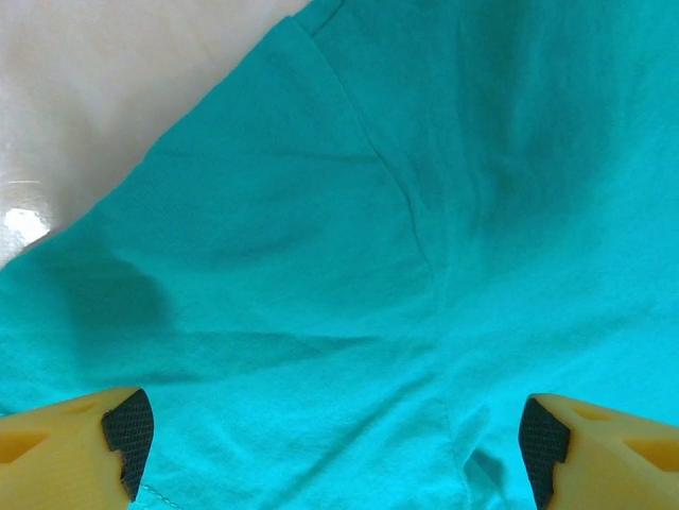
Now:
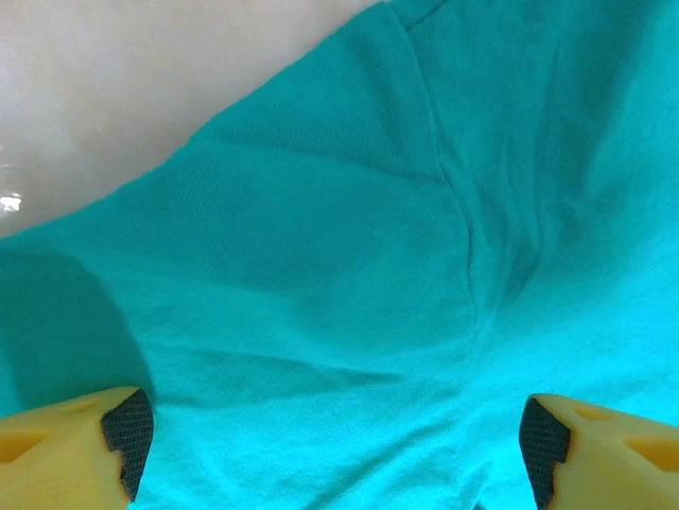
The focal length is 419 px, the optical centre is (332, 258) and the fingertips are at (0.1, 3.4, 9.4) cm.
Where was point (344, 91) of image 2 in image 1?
[268, 98]
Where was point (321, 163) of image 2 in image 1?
[261, 159]
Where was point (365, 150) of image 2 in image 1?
[297, 142]
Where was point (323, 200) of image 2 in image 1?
[264, 193]
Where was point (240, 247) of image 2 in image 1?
[202, 239]
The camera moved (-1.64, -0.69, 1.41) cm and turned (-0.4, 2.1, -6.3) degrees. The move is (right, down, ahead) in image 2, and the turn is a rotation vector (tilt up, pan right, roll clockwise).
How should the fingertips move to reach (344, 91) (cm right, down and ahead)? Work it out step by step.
Match in image 1: (268, 98)
Lens distortion: small
Without the rotation = (268, 98) rotated by (0.4, -2.1, 6.3) degrees = (270, 87)
Parallax in x = 270 − 344 = -74 px
Pixels from centre = 270 − 332 = -62 px
Depth = (focal length × move right − pixels from centre × move ahead) / parallax = (419 × (-1.64) − (-62) × 1.41) / (-74) = (-687.16 − (-87.42)) / (-74) = -599.74 / (-74) = 8.1 cm
Right of the camera = (x − centre x) × depth / focal length = (344 − 332) × 8.1 / 419 = 0.2 cm
Down from the camera = (y − centre y) × depth / focal length = (91 − 258) × 8.1 / 419 = -3.2 cm
From the fingertips = (right, down, depth) − fingertips = (0.2, -3.2, 8.1) − (0.1, 3.4, 9.4) = (0.1, -6.6, -1.3) cm
Would closing now pinch that exact spot? no
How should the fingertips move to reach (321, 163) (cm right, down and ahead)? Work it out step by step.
Match in image 1: (261, 159)
Lens distortion: small
Without the rotation = (261, 159) rotated by (0.4, -2.1, 6.3) degrees = (257, 147)
Parallax in x = 257 − 321 = -64 px
Pixels from centre = 257 − 332 = -75 px
Depth = (focal length × move right − pixels from centre × move ahead) / parallax = (419 × (-1.64) − (-75) × 1.41) / (-64) = (-687.16 − (-105.75)) / (-64) = -581.41 / (-64) = 9.1 cm
Right of the camera = (x − centre x) × depth / focal length = (321 − 332) × 9.1 / 419 = -0.2 cm
Down from the camera = (y − centre y) × depth / focal length = (163 − 258) × 9.1 / 419 = -2.1 cm
From the fingertips = (right, down, depth) − fingertips = (-0.2, -2.1, 9.1) − (0.1, 3.4, 9.4) = (-0.3, -5.5, -0.3) cm
Would closing now pinch that exact spot? no
